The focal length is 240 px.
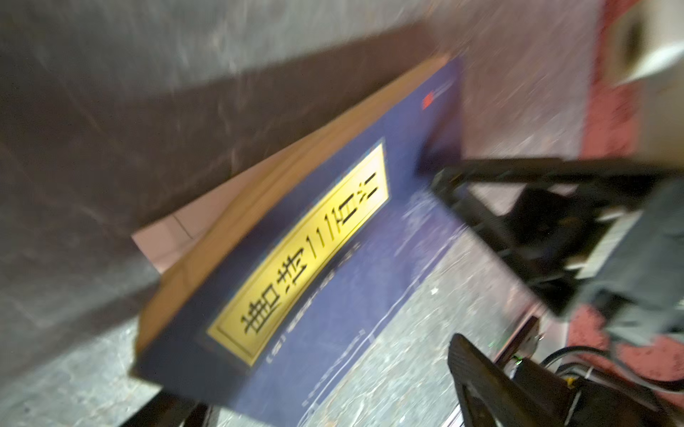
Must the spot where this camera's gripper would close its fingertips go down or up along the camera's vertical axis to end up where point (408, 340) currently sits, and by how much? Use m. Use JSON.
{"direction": "down", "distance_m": 0.059}

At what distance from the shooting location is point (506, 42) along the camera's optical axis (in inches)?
8.73

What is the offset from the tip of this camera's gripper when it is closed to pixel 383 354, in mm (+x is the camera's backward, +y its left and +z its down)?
(-109, -38, 62)

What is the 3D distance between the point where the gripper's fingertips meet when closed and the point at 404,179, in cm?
8.7

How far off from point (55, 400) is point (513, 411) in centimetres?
16.0

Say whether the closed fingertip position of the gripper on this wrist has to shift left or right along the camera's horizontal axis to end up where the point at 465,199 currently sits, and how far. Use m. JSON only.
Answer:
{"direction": "right", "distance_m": 0.065}

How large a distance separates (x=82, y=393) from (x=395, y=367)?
8.10 inches

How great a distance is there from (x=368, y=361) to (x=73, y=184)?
20.2cm

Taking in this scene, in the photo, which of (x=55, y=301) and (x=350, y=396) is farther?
(x=350, y=396)

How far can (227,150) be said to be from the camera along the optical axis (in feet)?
0.37

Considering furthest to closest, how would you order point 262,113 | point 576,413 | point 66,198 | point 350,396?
point 576,413
point 350,396
point 262,113
point 66,198

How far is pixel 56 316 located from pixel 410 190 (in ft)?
0.54

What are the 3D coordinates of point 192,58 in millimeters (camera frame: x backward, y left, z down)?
(-98, 60, -59)

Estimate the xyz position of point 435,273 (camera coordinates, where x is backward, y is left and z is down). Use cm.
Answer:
(-22.5, -9.0, 5.4)

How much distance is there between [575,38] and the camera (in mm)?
305

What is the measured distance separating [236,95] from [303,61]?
3.9 cm

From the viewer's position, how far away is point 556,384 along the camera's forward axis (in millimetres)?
309

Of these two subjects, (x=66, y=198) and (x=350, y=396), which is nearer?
(x=66, y=198)

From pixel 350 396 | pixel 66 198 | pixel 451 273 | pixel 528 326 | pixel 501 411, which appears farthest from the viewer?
pixel 528 326

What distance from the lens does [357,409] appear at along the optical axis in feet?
0.65

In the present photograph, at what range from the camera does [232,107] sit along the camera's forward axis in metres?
0.11

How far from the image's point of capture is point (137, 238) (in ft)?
0.33

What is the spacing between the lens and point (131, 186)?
0.312ft

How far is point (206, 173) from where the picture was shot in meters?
0.11

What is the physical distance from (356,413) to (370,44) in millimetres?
255

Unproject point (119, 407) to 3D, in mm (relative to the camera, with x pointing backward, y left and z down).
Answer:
(-106, 97, 81)

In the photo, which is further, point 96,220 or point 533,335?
point 533,335
